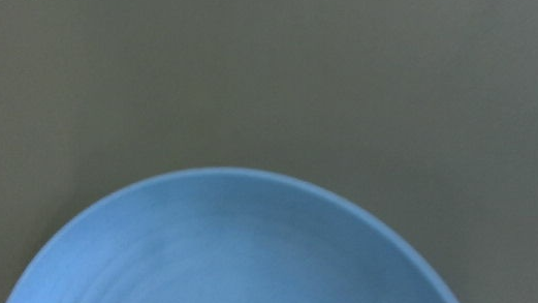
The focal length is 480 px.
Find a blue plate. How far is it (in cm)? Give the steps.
Pixel: (220, 278)
Edge pixels: (21, 279), (439, 279)
Size in the image = 439 - 21 = 418 px
Physical size: about 18.0 cm
Depth = focal length * physical size / size in the image = 480 * 18.0 / 418 = 20.7 cm
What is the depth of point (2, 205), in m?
0.256
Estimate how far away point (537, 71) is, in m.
0.205
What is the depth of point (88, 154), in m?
0.247
